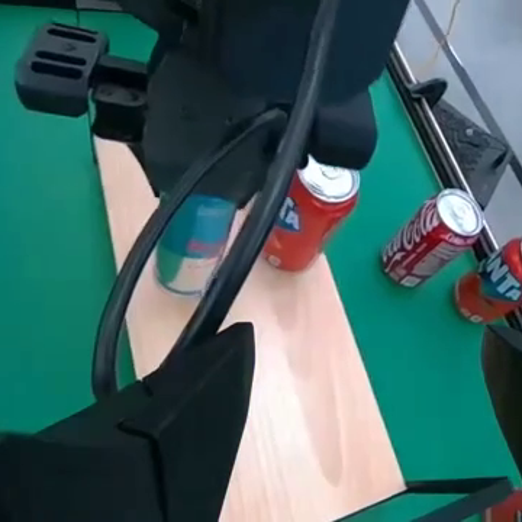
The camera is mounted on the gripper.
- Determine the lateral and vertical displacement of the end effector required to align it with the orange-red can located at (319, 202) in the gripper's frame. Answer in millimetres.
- 18 millimetres left and 27 millimetres down
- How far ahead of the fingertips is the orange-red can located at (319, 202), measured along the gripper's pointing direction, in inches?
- ~10 inches
